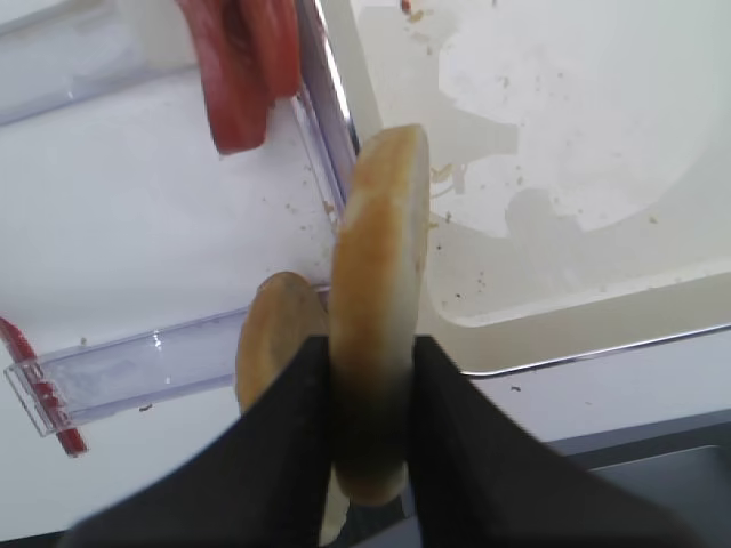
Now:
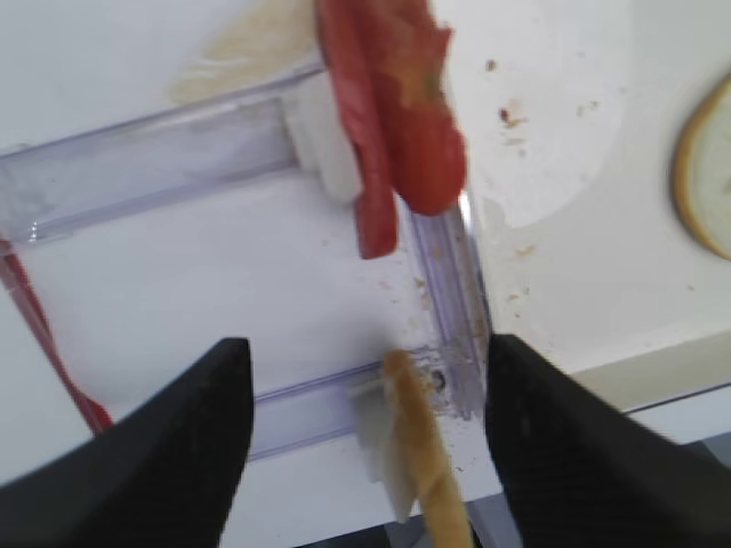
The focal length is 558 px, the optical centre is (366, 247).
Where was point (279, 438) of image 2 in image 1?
[195, 376]
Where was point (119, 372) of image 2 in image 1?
[32, 290]
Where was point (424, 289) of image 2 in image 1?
[334, 215]
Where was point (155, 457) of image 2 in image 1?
on the gripper
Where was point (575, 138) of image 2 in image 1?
[490, 34]
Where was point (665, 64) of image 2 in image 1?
out of view
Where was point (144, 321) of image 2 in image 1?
[51, 236]
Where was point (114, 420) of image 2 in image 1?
[33, 341]
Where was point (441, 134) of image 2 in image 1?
out of view
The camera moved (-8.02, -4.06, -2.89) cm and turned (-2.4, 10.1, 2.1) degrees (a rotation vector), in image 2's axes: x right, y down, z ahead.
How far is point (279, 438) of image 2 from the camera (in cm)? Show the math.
Match in image 1: (195, 376)
Lens distortion: small
Without the rotation = (195, 376) rotated by (2.4, -10.1, -2.1) degrees = (87, 368)
Parallax in x = 87 - 279 = -192 px
Pixels from centre = 87 - 366 = -279 px
Depth = (focal length × move right - pixels from centre × move ahead) / parallax = (558 × (-8.02) - (-279) × (-2.89)) / (-192) = (-4475.16 - 806.31) / (-192) = -5281.47 / (-192) = 27.5 cm
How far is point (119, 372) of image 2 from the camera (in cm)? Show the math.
Match in image 1: (32, 290)
Lens distortion: small
Without the rotation = (32, 290) rotated by (2.4, -10.1, -2.1) degrees = (-116, 287)
Parallax in x = -116 - 119 = -235 px
Pixels from centre = -116 - 366 = -482 px
Depth = (focal length × move right - pixels from centre × move ahead) / parallax = (558 × (-8.02) - (-482) × (-2.89)) / (-235) = (-4475.16 - 1392.98) / (-235) = -5868.14 / (-235) = 25.0 cm
